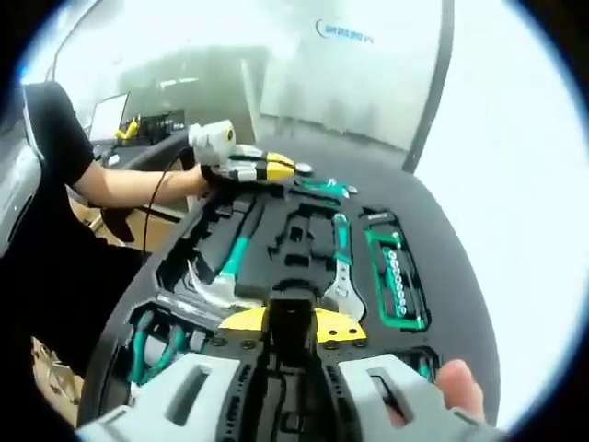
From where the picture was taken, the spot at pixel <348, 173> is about 562mm away.
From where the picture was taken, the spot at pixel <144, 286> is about 182mm away.
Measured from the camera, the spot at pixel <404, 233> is 327mm away.
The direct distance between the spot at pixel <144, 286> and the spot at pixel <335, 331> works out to 233mm.
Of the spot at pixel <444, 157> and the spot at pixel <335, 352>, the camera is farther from the spot at pixel <444, 157>.
